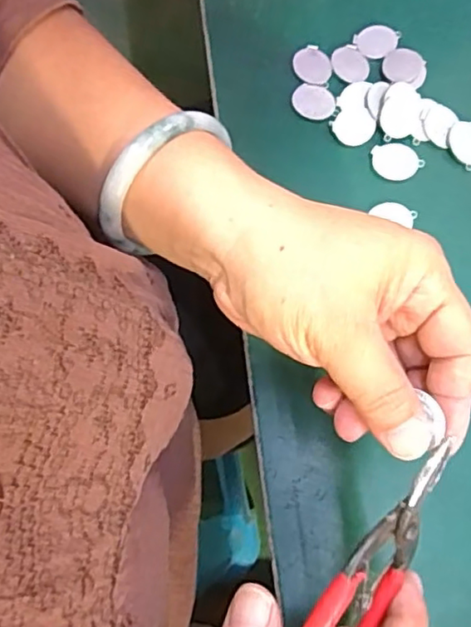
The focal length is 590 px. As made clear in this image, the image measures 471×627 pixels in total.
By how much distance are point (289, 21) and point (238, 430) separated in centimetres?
47.4

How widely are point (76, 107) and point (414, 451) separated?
0.19 m

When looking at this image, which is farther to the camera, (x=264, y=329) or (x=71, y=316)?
(x=264, y=329)

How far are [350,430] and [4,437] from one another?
0.396ft

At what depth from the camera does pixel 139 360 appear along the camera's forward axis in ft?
0.67

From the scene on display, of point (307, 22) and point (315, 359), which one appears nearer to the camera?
point (315, 359)

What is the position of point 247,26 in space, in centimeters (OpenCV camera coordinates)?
(0.7, -17.4, 34.3)

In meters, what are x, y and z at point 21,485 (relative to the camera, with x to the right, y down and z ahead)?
(-0.056, 0.045, 0.166)

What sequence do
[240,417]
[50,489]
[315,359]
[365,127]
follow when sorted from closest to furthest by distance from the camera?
[50,489], [315,359], [365,127], [240,417]

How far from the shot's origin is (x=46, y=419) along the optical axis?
167 millimetres

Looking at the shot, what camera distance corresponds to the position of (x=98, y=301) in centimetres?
18.8

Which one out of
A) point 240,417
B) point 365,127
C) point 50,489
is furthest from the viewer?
point 240,417

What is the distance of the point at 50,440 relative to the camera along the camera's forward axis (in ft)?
0.56

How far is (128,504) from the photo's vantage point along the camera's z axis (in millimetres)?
206

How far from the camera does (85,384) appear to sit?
0.18m

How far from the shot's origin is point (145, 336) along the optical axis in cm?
21.0

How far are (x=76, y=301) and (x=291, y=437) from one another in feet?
0.49

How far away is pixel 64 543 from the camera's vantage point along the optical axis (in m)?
0.18

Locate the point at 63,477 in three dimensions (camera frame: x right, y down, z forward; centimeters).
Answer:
(-4.9, 4.6, 17.8)

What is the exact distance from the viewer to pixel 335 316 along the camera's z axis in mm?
198

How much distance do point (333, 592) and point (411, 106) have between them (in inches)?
9.93
